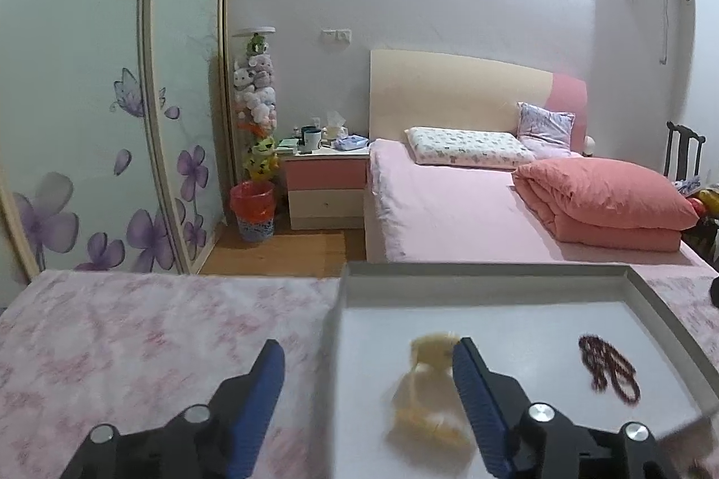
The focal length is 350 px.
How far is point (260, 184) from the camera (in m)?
1.85
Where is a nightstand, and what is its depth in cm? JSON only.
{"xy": [325, 182], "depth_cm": 181.4}
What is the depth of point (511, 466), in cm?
6.2
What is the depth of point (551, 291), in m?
0.32
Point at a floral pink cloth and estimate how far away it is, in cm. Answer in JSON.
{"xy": [87, 350], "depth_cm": 23.3}
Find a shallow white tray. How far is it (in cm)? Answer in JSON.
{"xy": [526, 317], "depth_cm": 29.5}
